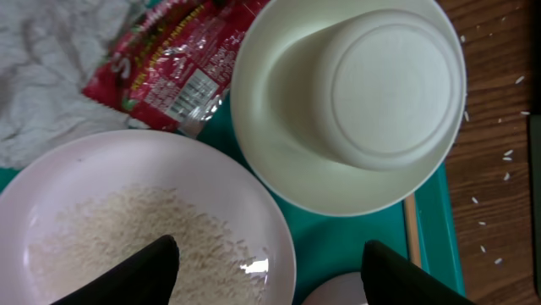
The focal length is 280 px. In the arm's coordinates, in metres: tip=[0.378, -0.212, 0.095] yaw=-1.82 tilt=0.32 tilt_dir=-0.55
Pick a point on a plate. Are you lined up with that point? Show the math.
Plate: pixel (331, 189)
Going straight down, the gripper lands at: (258, 191)
Gap right in the image ≈ 0.040 m
Gap up in the image ≈ 0.006 m
Image right, in the arm's axes = (cos(yaw), sin(yaw)) = (cos(-1.82), sin(-1.82)) = (-0.247, -0.969)
Image up, in the arm's axes = (-sin(yaw), cos(yaw)) = (0.969, -0.247)
Move = gap right × image right + gap up × image up = 0.040 × (-0.247, -0.969) + 0.006 × (0.969, -0.247) = (-0.004, -0.040) m
New position = tip + move = (0.378, -0.212) + (-0.004, -0.040) = (0.374, -0.252) m
Length of the move = √((-0.004)² + (-0.040)²) = 0.040 m
Lined up (within 0.02 m)? 0.040 ≥ 0.02, so no
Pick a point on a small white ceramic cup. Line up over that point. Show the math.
Small white ceramic cup: pixel (378, 80)
Going straight down, the gripper lands at: (258, 191)
Gap right in the image ≈ 0.039 m
Gap up in the image ≈ 0.058 m
Image right, in the arm's axes = (cos(yaw), sin(yaw)) = (cos(-1.82), sin(-1.82)) = (-0.247, -0.969)
Image up, in the arm's axes = (-sin(yaw), cos(yaw)) = (0.969, -0.247)
Move = gap right × image right + gap up × image up = 0.039 × (-0.247, -0.969) + 0.058 × (0.969, -0.247) = (0.047, -0.052) m
New position = tip + move = (0.378, -0.212) + (0.047, -0.052) = (0.425, -0.264) m
Length of the move = √(0.047² + (-0.052)²) = 0.070 m
Lined up to begin with (within 0.02 m)? 0.070 ≥ 0.02, so no
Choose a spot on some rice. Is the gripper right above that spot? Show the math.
Rice: pixel (107, 228)
Going straight down, the gripper lands at: (258, 191)
Gap right in the image ≈ -0.096 m
Gap up in the image ≈ -0.028 m
Image right, in the arm's axes = (cos(yaw), sin(yaw)) = (cos(-1.82), sin(-1.82)) = (-0.247, -0.969)
Image up, in the arm's axes = (-sin(yaw), cos(yaw)) = (0.969, -0.247)
Move = gap right × image right + gap up × image up = -0.096 × (-0.247, -0.969) + (-0.028) × (0.969, -0.247) = (-0.003, 0.100) m
New position = tip + move = (0.378, -0.212) + (-0.003, 0.100) = (0.375, -0.112) m
Length of the move = √((-0.003)² + 0.100²) = 0.100 m
Lined up (within 0.02 m)? 0.100 ≥ 0.02, so no
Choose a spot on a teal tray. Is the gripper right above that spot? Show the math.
Teal tray: pixel (330, 237)
Going straight down, the gripper lands at: (258, 191)
Gap right in the image ≈ 0.054 m
Gap up in the image ≈ -0.043 m
Image right, in the arm's axes = (cos(yaw), sin(yaw)) = (cos(-1.82), sin(-1.82)) = (-0.247, -0.969)
Image up, in the arm's axes = (-sin(yaw), cos(yaw)) = (0.969, -0.247)
Move = gap right × image right + gap up × image up = 0.054 × (-0.247, -0.969) + (-0.043) × (0.969, -0.247) = (-0.055, -0.042) m
New position = tip + move = (0.378, -0.212) + (-0.055, -0.042) = (0.323, -0.254) m
Length of the move = √((-0.055)² + (-0.042)²) = 0.069 m
Lined up (within 0.02 m)? 0.069 ≥ 0.02, so no
